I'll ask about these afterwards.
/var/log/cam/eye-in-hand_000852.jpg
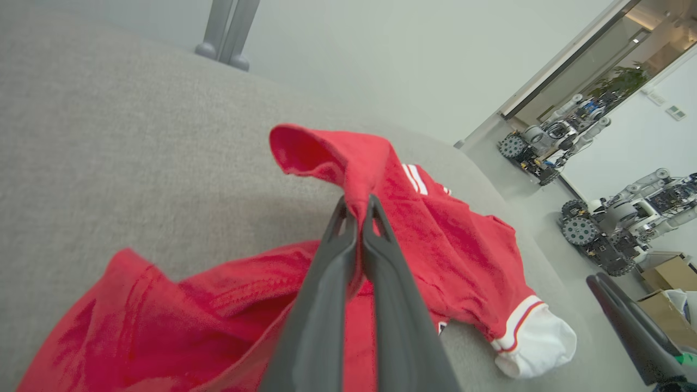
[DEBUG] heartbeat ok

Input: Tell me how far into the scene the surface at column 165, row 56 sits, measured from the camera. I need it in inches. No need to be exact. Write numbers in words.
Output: Ten inches.
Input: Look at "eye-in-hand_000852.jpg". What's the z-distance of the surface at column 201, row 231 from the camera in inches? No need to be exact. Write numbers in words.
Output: Seven inches.
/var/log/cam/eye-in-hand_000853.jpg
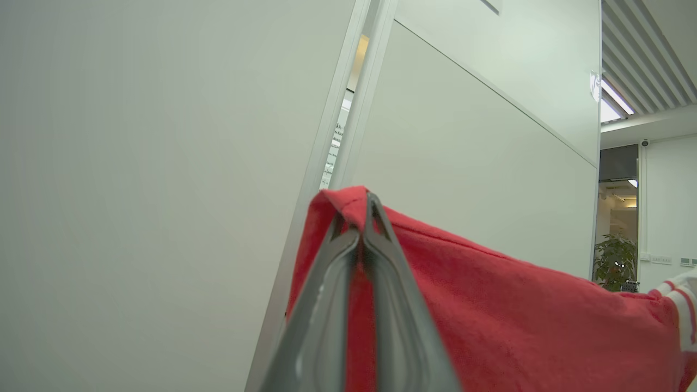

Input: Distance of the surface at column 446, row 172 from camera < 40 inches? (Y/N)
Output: Y.
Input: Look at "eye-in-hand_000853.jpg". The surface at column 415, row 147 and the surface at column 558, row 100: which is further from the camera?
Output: The surface at column 558, row 100.
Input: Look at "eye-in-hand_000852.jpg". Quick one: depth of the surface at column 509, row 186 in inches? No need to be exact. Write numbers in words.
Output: Eighty-six inches.
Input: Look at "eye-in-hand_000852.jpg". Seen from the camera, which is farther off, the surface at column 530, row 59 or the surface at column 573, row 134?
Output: The surface at column 573, row 134.
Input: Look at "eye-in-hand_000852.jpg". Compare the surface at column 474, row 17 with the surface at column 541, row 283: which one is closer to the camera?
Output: The surface at column 541, row 283.
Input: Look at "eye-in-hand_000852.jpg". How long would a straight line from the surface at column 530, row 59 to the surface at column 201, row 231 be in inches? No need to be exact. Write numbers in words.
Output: Forty-four inches.
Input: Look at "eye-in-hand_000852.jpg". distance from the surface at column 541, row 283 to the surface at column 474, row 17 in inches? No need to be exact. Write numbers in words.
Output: Twenty-six inches.
